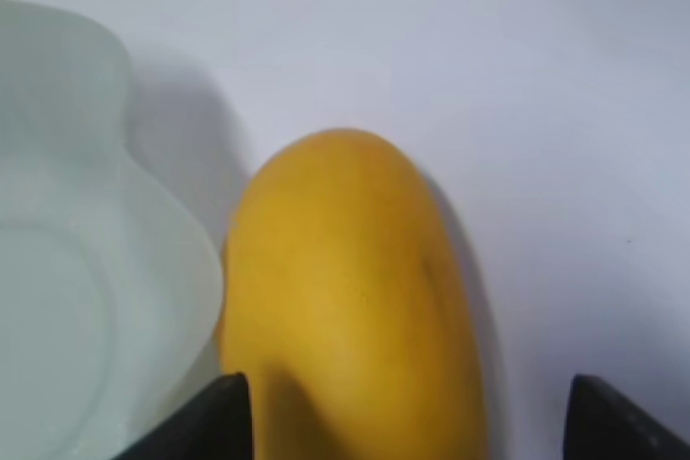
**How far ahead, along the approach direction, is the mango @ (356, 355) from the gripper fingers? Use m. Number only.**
0.012

